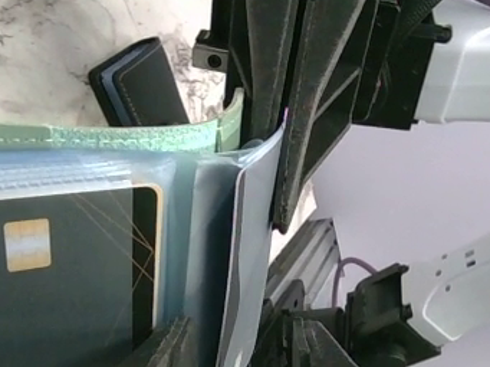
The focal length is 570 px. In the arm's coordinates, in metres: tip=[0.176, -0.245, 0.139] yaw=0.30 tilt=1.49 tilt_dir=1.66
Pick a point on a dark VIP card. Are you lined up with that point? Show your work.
Dark VIP card: at (13, 298)
Spot straight below the gripper: (216, 336)
Offset right in the image ≈ -0.056 m
Offset up in the image ≈ -0.008 m (measured in the arm's xy plane; from this camera angle, the point appears above the landing spot)
Image right, in the arm's axes = (cos(yaw), sin(yaw)) = (cos(0.30), sin(0.30)) = (0.955, 0.296)
Image up, in the arm's axes = (-sin(yaw), cos(yaw)) = (-0.296, 0.955)
Move = offset right × image right + offset up × image up = -0.056 × (0.955, 0.296) + (-0.008) × (-0.296, 0.955) = (-0.051, -0.024) m
Goal = tip + move = (0.176, -0.245) + (-0.051, -0.024) = (0.125, -0.269) m
Length of the move = √((-0.051)² + (-0.024)²) = 0.056 m
Lined up (within 0.02 m)? 0.056 ≥ 0.02, so no
